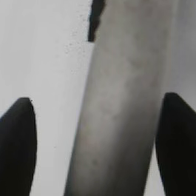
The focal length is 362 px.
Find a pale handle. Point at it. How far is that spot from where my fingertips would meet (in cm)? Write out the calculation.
Where the fingertips would meet: pixel (97, 125), depth ≈ 12.1 cm
Pale handle: pixel (133, 49), depth ≈ 7.0 cm
Forward = object depth − fingertip depth = 7.0 − 12.1 = -5.1 cm
Right of the fingertips ≈ 0.7 cm
Down from the fingertips ≈ -2.5 cm
Total distance = √(forward² + right² + down²) = √((-5.1)² + 0.7² + (-2.5)²) = 5.7 cm
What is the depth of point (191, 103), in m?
0.235
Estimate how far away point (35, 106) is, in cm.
23.9
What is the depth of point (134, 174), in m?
0.079
